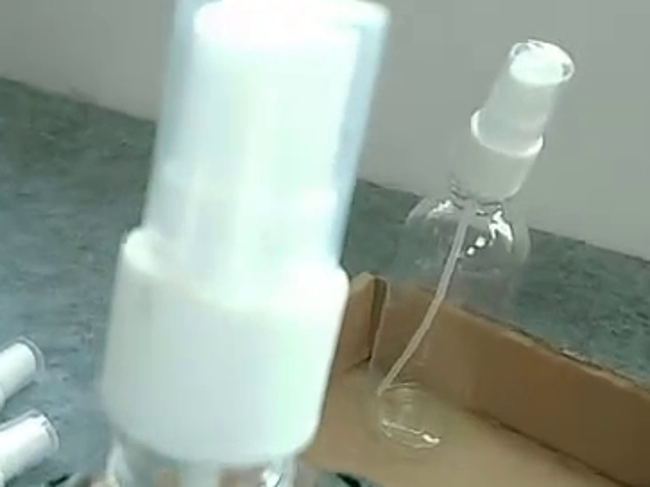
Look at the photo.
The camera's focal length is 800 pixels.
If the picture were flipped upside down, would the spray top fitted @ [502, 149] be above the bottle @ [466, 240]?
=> no
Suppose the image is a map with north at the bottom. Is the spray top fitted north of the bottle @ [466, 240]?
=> no
